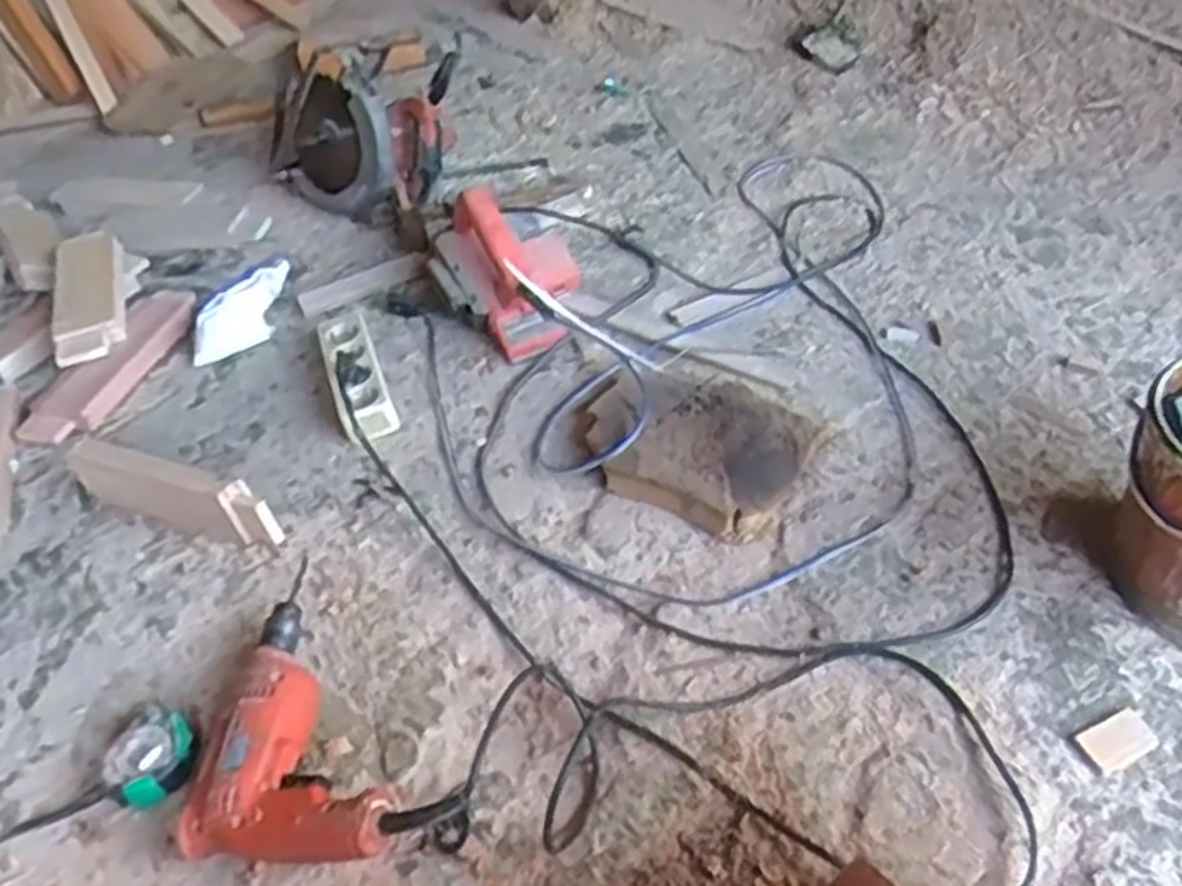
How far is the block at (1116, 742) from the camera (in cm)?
77.4
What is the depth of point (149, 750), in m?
0.80
